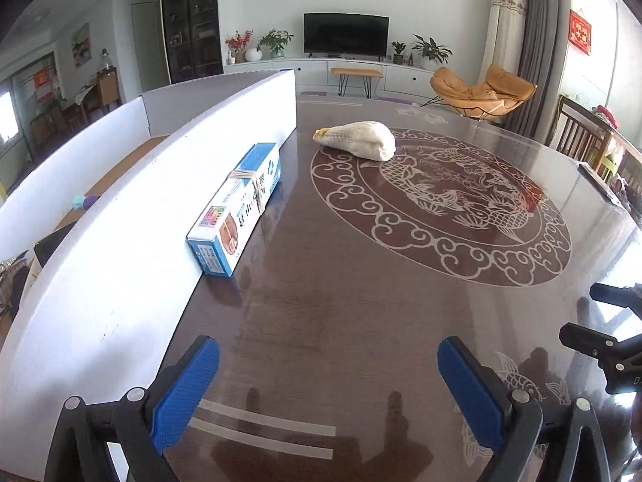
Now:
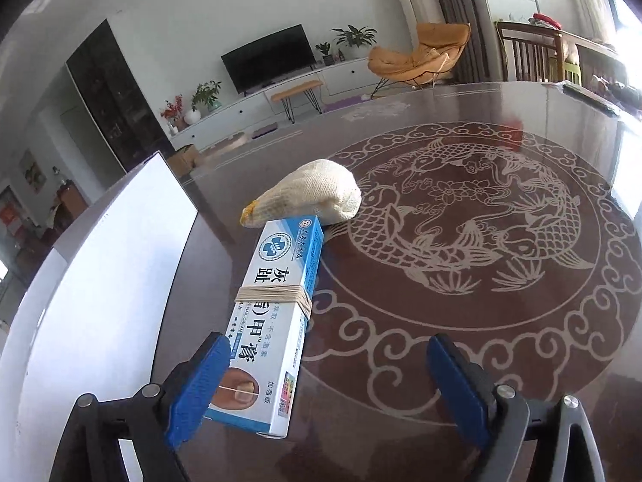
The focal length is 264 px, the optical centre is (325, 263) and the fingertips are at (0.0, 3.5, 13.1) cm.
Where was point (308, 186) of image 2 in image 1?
[369, 131]
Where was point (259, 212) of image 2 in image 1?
[330, 134]
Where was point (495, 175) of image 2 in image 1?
[481, 179]
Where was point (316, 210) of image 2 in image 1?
[366, 146]
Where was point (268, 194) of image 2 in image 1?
[340, 127]
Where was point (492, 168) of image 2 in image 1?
[481, 176]
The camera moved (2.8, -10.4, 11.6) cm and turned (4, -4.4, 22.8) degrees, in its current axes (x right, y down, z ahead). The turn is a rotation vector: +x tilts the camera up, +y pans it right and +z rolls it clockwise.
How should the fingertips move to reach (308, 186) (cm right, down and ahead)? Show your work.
Match in image 1: (369, 131)
Lens distortion: too large to triangulate
Depth by eye ~ 21.7 cm
Right of the camera ~ -1.4 cm
Down from the camera ~ -6.5 cm
From the fingertips = (right, down, depth) - fingertips = (-1.4, -6.5, 21.7) - (0.0, 3.5, 13.1) = (-1.4, -10.0, 8.6) cm
Would closing now pinch that exact spot? no
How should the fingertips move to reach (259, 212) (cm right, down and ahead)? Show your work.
Match in image 1: (330, 134)
Lens distortion: too large to triangulate
Depth by eye ~ 24.6 cm
Right of the camera ~ -6.3 cm
Down from the camera ~ -4.9 cm
From the fingertips = (right, down, depth) - fingertips = (-6.3, -4.9, 24.6) - (0.0, 3.5, 13.1) = (-6.3, -8.4, 11.5) cm
Would closing now pinch that exact spot? no
